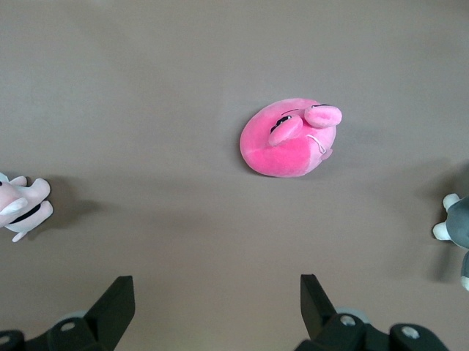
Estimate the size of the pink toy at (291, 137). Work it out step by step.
Physical size: about 17.2 cm
Endpoints: (246, 125), (331, 149)
Apparent size = sqrt((331 - 246)^2 + (149 - 125)^2) = 88 px
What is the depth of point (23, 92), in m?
0.616
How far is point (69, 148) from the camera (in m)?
0.631
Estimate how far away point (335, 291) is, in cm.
68.1
